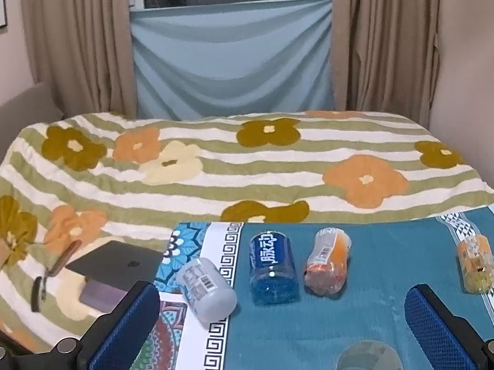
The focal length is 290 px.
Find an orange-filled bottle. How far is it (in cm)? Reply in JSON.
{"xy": [327, 269], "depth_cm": 36.7}
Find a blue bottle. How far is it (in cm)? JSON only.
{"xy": [273, 274], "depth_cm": 35.9}
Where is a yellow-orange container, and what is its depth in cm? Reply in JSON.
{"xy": [477, 265], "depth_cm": 35.6}
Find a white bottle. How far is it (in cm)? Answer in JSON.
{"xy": [207, 290], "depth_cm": 33.8}
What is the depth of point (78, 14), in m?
0.936
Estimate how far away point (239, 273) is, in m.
0.430
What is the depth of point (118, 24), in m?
1.073
